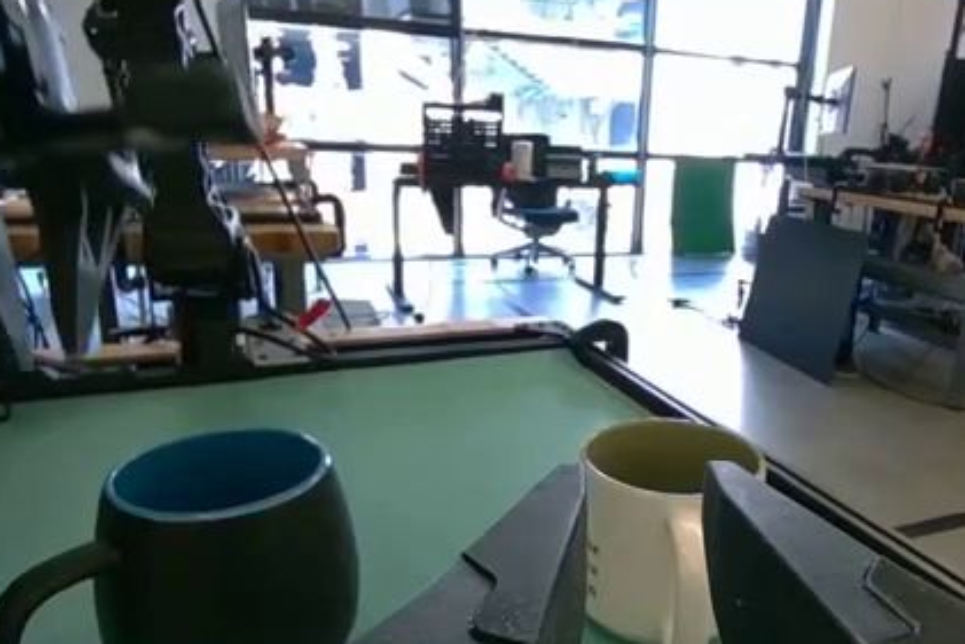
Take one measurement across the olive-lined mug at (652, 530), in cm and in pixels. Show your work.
True span ~ 12.2 cm
Opposite edges: (621, 637), (686, 420)
Apparent span = sqrt((686 - 621)**2 + (637 - 420)**2) = 227 px
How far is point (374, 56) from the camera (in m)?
3.996
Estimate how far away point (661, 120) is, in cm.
470.1
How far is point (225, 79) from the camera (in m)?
0.283
